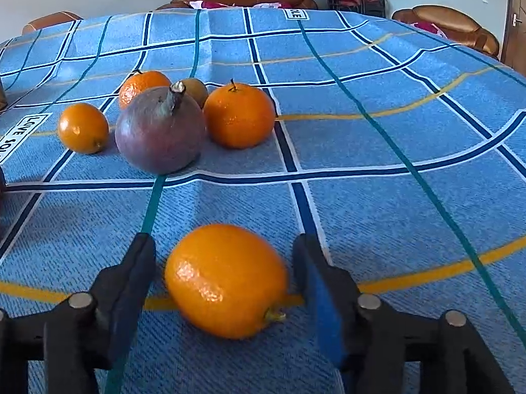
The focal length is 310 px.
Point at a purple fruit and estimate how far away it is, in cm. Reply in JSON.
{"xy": [160, 132], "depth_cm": 15.9}
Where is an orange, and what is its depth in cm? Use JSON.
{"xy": [225, 278], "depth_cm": 8.8}
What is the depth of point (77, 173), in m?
0.19
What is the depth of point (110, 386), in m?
0.08
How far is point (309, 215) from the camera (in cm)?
14.5
